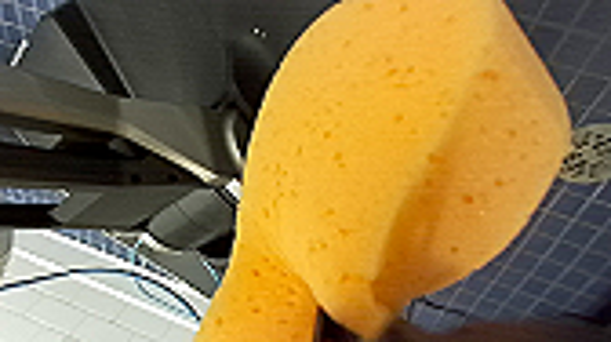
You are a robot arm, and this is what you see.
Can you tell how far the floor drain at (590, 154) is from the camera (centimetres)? 58.8 cm
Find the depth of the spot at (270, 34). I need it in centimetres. 32.4 cm
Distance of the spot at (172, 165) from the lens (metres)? 0.304 m
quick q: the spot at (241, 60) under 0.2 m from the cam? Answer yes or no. No
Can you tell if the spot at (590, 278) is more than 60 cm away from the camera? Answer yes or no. Yes
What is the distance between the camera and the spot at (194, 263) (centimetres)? 50.2 cm
